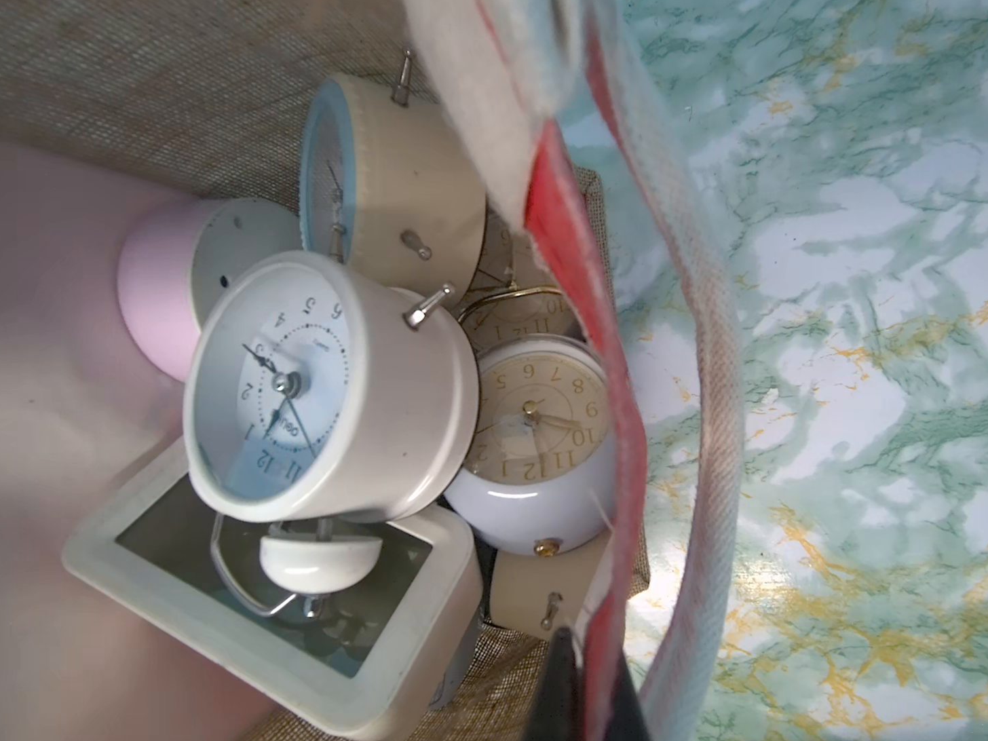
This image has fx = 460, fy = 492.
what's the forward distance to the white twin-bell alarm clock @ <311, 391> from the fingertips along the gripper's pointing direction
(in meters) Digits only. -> 0.066
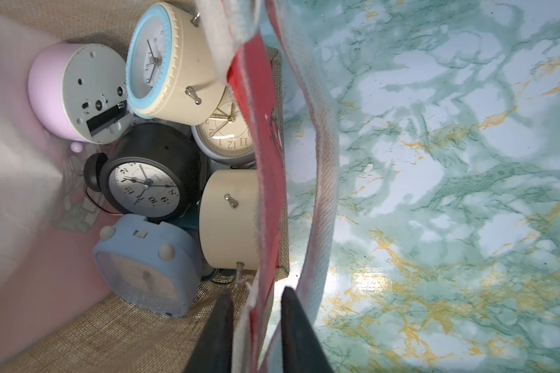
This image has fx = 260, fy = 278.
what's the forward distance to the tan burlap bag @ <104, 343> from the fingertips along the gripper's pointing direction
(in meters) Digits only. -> 0.063
